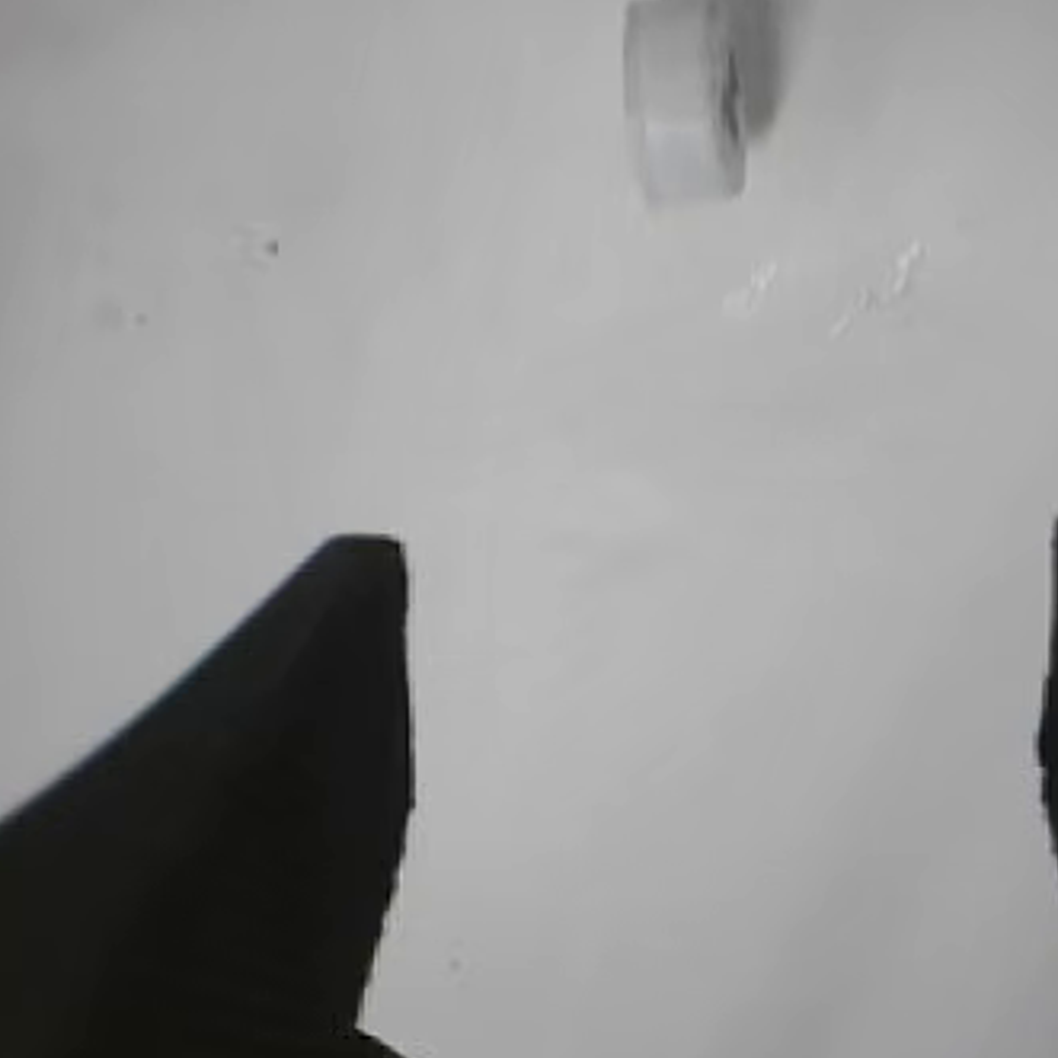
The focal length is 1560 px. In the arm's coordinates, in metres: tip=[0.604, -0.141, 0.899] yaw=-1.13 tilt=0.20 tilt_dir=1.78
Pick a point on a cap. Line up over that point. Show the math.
Cap: at (685, 103)
Going straight down, the gripper lands at: (873, 181)
Gap right in the picture ≈ -0.023 m
Gap up in the picture ≈ 0.017 m
Picture right, in the arm's axes = (cos(yaw), sin(yaw)) = (cos(-1.13), sin(-1.13)) = (0.427, -0.904)
Picture up, in the arm's axes = (-sin(yaw), cos(yaw)) = (0.904, 0.427)
Move = gap right × picture right + gap up × picture up = -0.023 × (0.427, -0.904) + 0.017 × (0.904, 0.427) = (0.006, 0.028) m
New position = tip + move = (0.604, -0.141) + (0.006, 0.028) = (0.610, -0.113) m
Length of the move = √(0.006² + 0.028²) = 0.029 m
Lined up before the move (within 0.02 m)? 0.029 ≥ 0.02, so no
